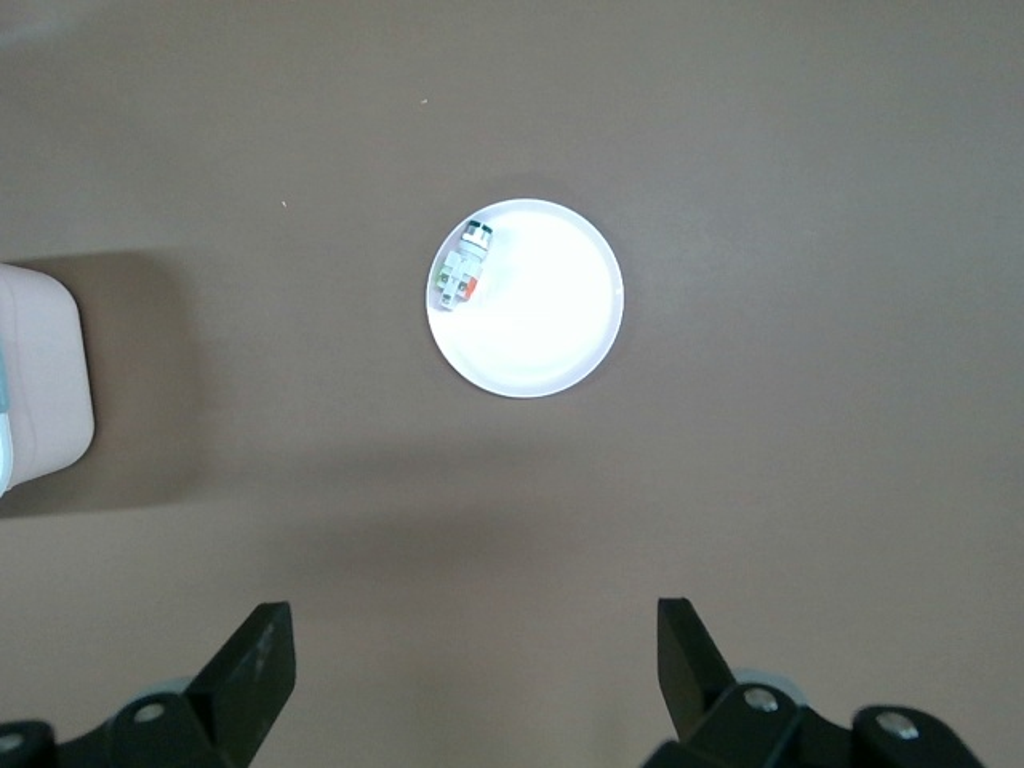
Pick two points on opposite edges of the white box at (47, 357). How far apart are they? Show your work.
Actual size ≈ 18.5 cm
Edges: (47, 276), (47, 472)
Size in the image = 472 − 276 = 196 px
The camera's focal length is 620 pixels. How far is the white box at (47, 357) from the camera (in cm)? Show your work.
Depth = focal length × actual size ÷ size in the image = 620 × 18.5 ÷ 196 = 58.5 cm
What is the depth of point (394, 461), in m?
0.613
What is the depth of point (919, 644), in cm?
60.0
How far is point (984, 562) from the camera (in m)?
0.591
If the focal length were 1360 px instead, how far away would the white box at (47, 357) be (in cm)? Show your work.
Depth = focal length × actual size ÷ size in the image = 1360 × 18.5 ÷ 196 = 128.4 cm
